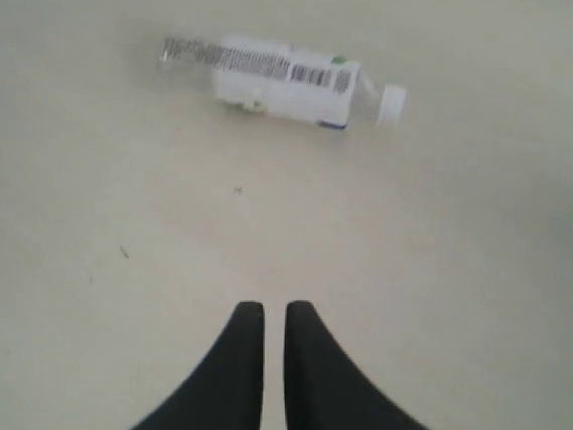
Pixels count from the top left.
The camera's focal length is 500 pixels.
In this picture, how far from the camera is point (102, 159)? A rough figure will do.

17 inches

What's the depth to point (444, 41)? A rough figure will do.

19 inches

What's the z-distance of point (14, 383) from the camera? A rough figure will do.

14 inches

Point (17, 197) and point (313, 406): which is further from the camera?

Point (17, 197)

What's the camera depth reading for point (519, 121)? A rough figure will do.

17 inches

Is point (141, 397) more than 30 inches from where the picture was taken? Answer yes or no.

No

